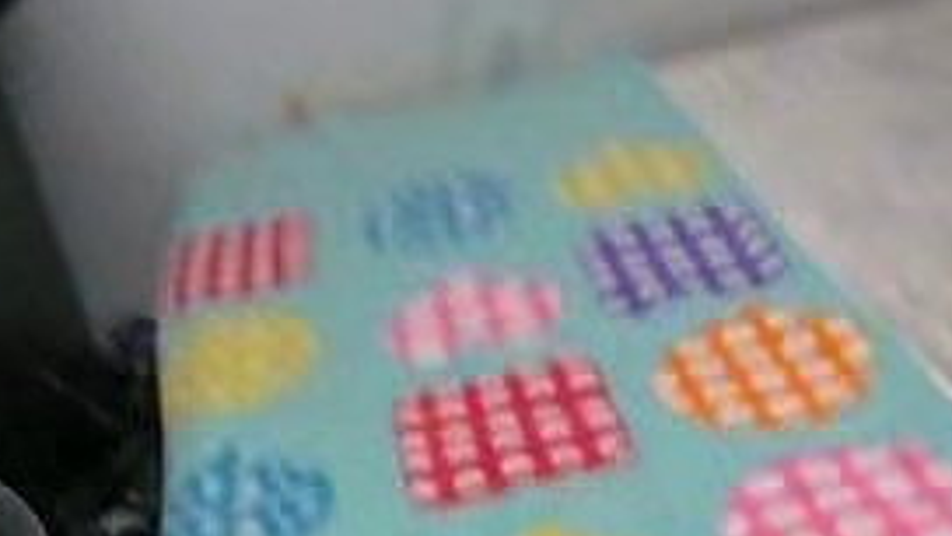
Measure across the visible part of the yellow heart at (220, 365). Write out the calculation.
Actual span ≈ 10.7 cm
Edges: (161, 377), (312, 347)
Span in the image = √((312 − 161)² + (377 − 347)²) = 154 px
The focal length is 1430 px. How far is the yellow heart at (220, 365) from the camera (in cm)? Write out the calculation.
Distance from the camera = focal length × actual span ÷ span in the image = 1430 × 10.7 ÷ 154 = 99.4 cm
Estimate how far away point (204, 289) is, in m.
1.087
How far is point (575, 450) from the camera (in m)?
0.807
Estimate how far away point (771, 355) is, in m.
0.846
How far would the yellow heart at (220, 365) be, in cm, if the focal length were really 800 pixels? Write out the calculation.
Distance from the camera = focal length × actual span ÷ span in the image = 800 × 10.7 ÷ 154 = 55.6 cm
